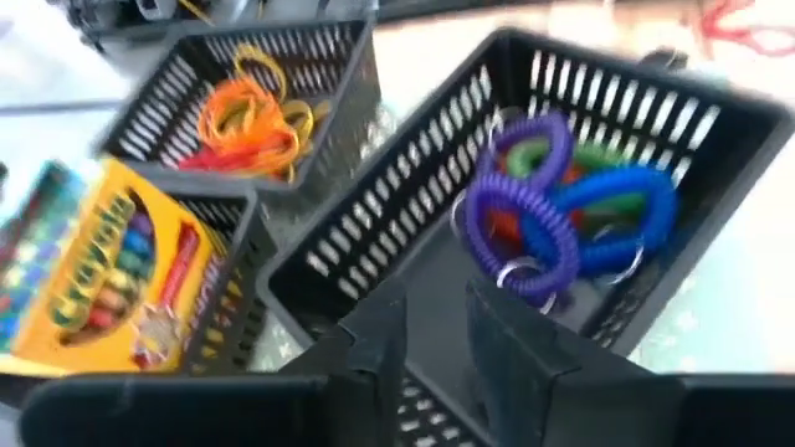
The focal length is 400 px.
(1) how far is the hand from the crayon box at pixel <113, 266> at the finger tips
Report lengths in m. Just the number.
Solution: 0.117
